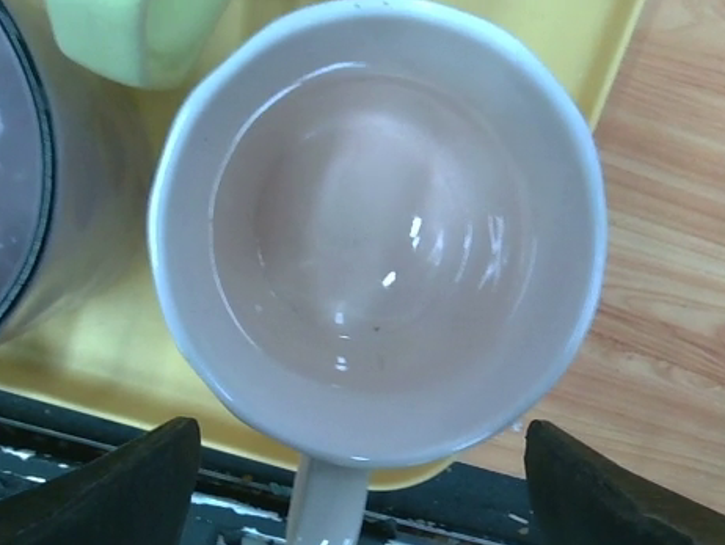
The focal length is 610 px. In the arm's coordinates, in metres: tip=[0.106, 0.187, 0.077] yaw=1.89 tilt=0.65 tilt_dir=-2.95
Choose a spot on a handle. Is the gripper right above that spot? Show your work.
Handle: at (330, 492)
Where the gripper would land: (359, 438)
Error right in the picture ≈ -0.008 m
Error up in the picture ≈ -0.007 m
Picture right, in the arm's axes = (cos(yaw), sin(yaw)) = (cos(1.89), sin(1.89)) = (-0.314, 0.949)
Picture up, in the arm's axes = (-sin(yaw), cos(yaw)) = (-0.949, -0.314)
Move = error right · picture right + error up · picture up = -0.008 · (-0.314, 0.949) + (-0.007) · (-0.949, -0.314) = (0.009, -0.005) m
Target = tip + move = (0.106, 0.187) + (0.009, -0.005) = (0.115, 0.182) m
Distance to move = √(0.009² + (-0.005)²) = 0.010 m
Lined up (within 0.02 m)? 0.010 < 0.02, so yes
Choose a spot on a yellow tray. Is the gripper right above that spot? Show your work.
Yellow tray: at (105, 362)
Where the gripper would land: (359, 438)
Error right in the picture ≈ -0.081 m
Error up in the picture ≈ 0.006 m
Picture right, in the arm's axes = (cos(yaw), sin(yaw)) = (cos(1.89), sin(1.89)) = (-0.314, 0.949)
Picture up, in the arm's axes = (-sin(yaw), cos(yaw)) = (-0.949, -0.314)
Move = error right · picture right + error up · picture up = -0.081 · (-0.314, 0.949) + 0.006 · (-0.949, -0.314) = (0.020, -0.079) m
Target = tip + move = (0.106, 0.187) + (0.020, -0.079) = (0.126, 0.108) m
Distance to move = √(0.020² + (-0.079)²) = 0.081 m
Lined up (within 0.02 m)? 0.081 ≥ 0.02, so no
